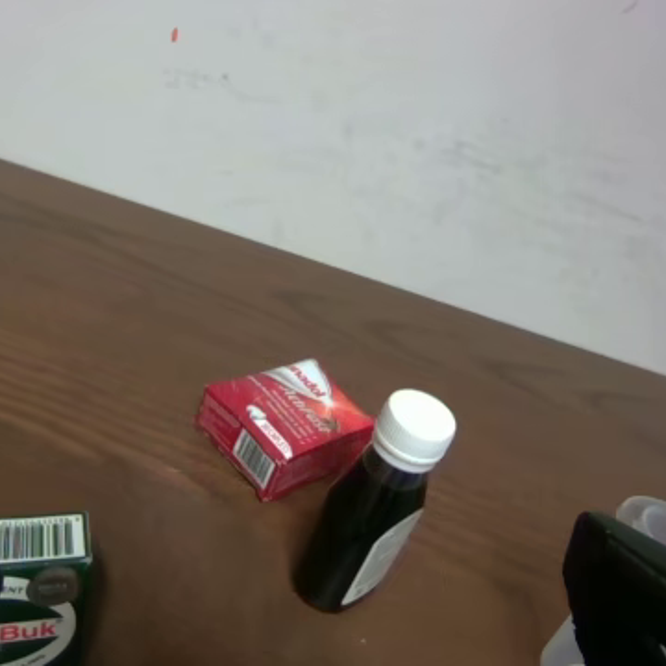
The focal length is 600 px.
1. By how much, and which way, is the bottle off to the side of the gripper? Round it. Use a full sentence.
With respect to the gripper tips, the lateral displacement of the bottle is 2 inches right.
2. Which is closer to the hand's fingertips, the red box at x=285, y=424 or the white cap? Use a full sentence.
Out of the red box at x=285, y=424 and the white cap, the TCP is closer to the white cap.
3. The green box at x=34, y=631: how far above or below the gripper axis, as the wrist camera sees it? Round it. Use a full sentence.
The up/down offset of the green box at x=34, y=631 from the tool axis, in the gripper frame, is 5 inches down.
